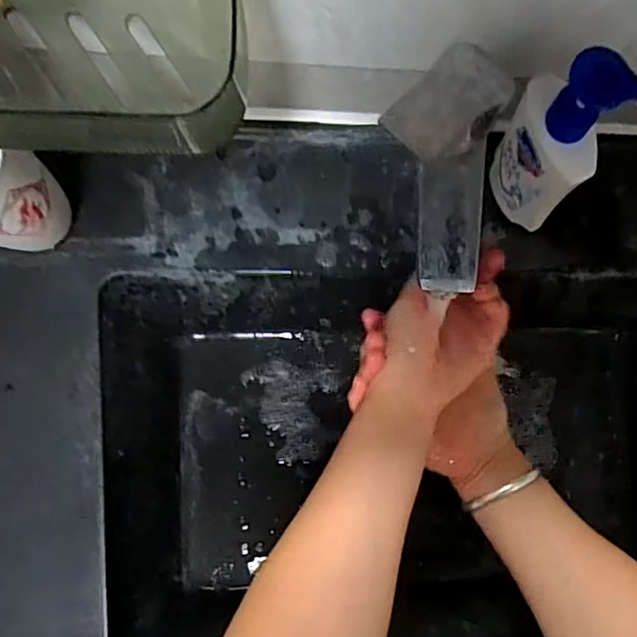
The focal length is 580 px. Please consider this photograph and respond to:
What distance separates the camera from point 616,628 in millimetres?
294

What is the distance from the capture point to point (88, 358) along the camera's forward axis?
1.647ft

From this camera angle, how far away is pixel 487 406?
40.4 centimetres

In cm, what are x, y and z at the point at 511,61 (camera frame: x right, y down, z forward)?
(14.5, -18.3, 44.9)

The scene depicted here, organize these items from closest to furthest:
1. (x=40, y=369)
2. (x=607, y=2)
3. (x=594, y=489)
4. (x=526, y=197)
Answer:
(x=607, y=2) → (x=526, y=197) → (x=40, y=369) → (x=594, y=489)

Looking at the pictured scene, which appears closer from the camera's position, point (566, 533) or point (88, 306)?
point (566, 533)

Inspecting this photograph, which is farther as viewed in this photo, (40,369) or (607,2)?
(40,369)

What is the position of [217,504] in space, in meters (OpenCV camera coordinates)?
(-0.100, 0.194, 0.592)

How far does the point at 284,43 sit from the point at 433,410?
26.5 cm

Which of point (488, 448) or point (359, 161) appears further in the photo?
point (359, 161)

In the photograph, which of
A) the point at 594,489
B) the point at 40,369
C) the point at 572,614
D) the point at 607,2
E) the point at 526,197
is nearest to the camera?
the point at 572,614

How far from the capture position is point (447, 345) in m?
0.398

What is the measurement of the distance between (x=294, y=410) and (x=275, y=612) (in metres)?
0.317

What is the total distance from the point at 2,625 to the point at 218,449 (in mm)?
225

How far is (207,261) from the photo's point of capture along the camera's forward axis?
0.514 meters

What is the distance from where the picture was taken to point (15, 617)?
1.532 ft

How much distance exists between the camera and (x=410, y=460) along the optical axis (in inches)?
14.31

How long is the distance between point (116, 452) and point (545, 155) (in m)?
0.402

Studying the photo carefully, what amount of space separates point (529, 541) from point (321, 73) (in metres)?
0.370

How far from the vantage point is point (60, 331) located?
509 mm

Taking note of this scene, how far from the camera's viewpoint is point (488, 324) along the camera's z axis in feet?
1.324

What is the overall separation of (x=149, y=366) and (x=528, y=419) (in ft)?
1.245

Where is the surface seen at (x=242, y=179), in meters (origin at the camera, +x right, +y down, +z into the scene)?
(-0.056, -0.105, 0.522)
